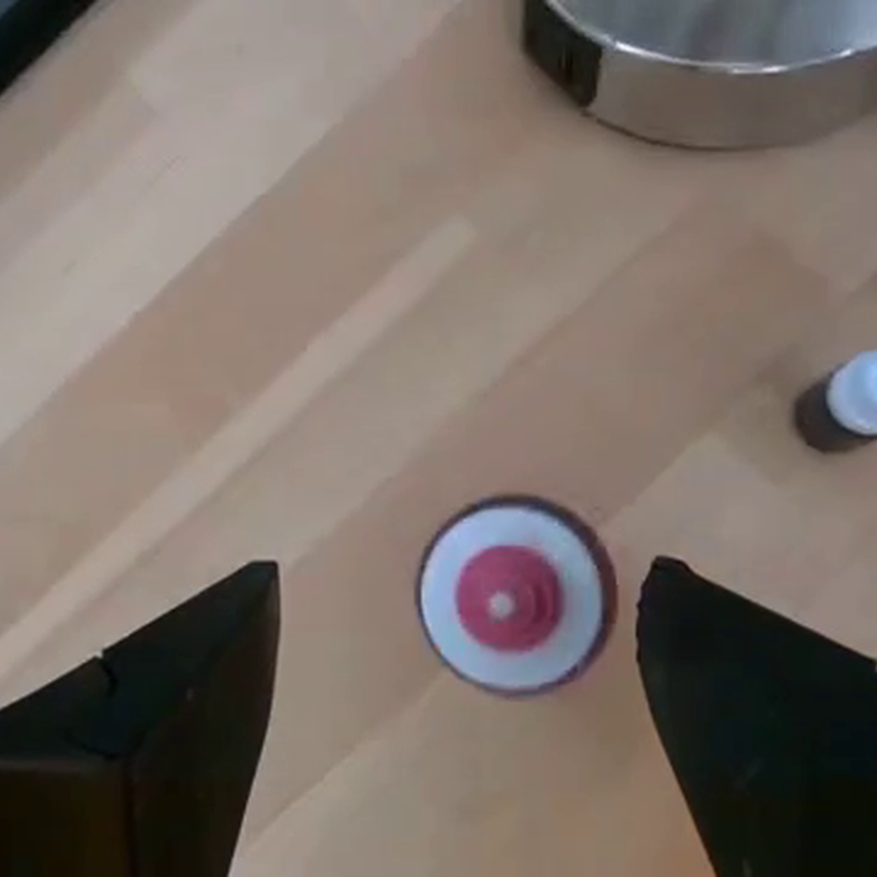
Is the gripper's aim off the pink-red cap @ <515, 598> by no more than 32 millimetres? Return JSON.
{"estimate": false}
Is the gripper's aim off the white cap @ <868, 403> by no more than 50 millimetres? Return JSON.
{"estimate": false}
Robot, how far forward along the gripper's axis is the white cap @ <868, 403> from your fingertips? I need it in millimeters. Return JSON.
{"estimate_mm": 65}
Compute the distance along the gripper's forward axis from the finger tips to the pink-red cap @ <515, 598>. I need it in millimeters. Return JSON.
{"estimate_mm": 92}
